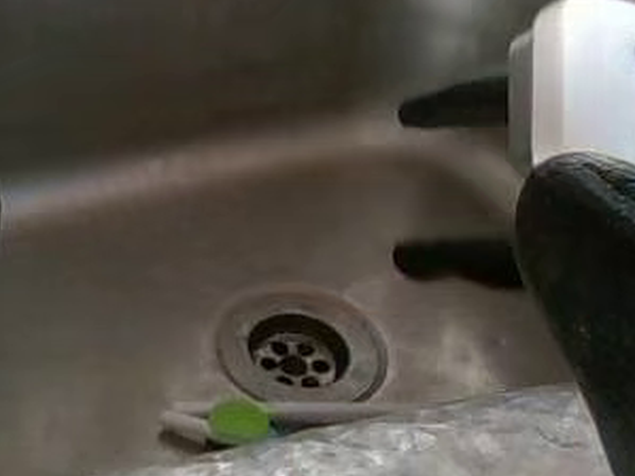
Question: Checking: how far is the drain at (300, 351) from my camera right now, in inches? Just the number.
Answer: 18

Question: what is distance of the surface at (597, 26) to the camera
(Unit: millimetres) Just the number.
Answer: 216

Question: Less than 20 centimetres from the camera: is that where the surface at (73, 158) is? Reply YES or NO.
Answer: NO

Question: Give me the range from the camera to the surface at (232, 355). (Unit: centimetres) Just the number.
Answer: 43

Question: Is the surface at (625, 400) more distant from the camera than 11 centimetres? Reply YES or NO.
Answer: NO

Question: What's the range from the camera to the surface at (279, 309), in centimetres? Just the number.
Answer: 46

